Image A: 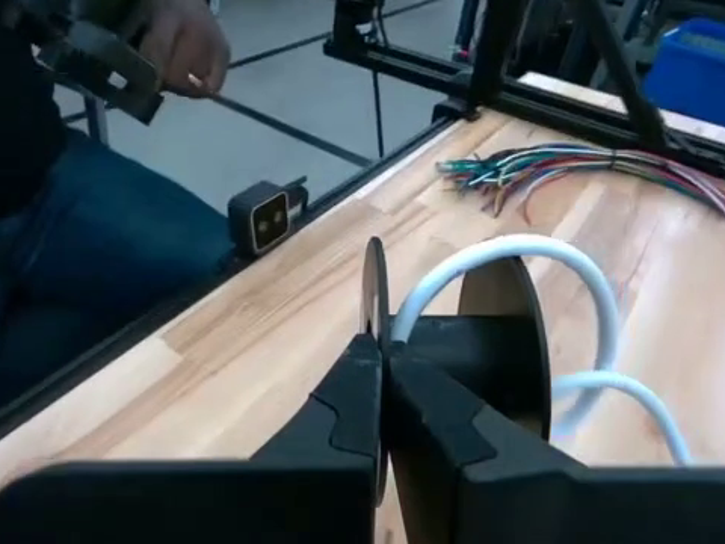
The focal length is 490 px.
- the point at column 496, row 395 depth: 12.0 centimeters
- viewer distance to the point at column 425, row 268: 42.6 centimeters
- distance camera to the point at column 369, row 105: 244.4 centimeters
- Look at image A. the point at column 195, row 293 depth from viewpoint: 38.0 centimeters
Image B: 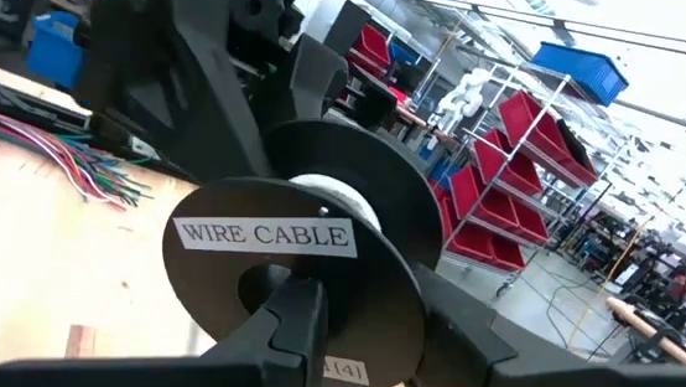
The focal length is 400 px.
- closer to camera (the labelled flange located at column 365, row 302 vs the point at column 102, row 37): The labelled flange located at column 365, row 302
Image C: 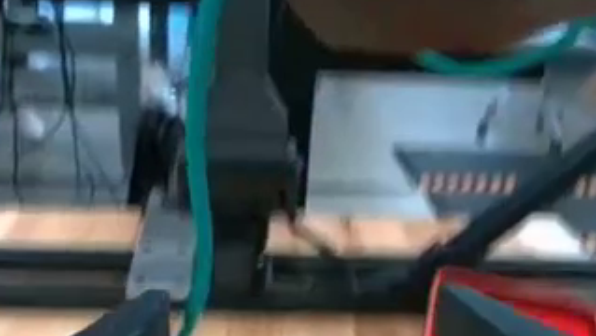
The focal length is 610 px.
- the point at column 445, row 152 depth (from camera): 295.8 centimeters
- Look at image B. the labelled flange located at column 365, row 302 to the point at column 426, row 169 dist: 360.4 centimeters
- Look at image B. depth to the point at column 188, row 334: 36.3 centimeters
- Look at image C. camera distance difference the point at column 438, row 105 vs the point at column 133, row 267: 321.3 centimeters
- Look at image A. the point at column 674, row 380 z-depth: 36.0 centimeters
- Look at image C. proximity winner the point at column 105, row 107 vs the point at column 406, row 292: The point at column 406, row 292
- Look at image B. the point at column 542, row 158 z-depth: 308.2 centimeters
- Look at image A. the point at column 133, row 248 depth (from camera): 69.2 centimeters
